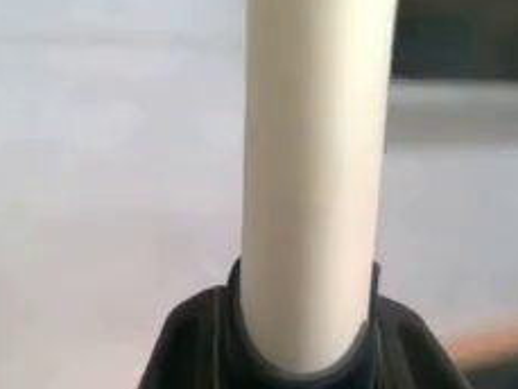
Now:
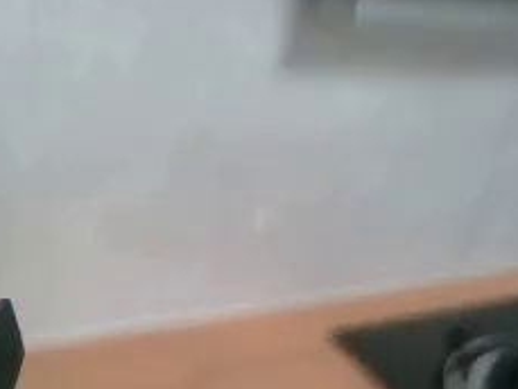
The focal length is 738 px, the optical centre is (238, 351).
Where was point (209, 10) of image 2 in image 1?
[189, 98]
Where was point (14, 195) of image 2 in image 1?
out of view
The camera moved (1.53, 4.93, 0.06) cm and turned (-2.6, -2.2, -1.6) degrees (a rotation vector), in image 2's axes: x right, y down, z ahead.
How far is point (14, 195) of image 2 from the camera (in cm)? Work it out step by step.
In image 1: out of view, so can't triangulate
Estimated depth ≈ 72.3 cm
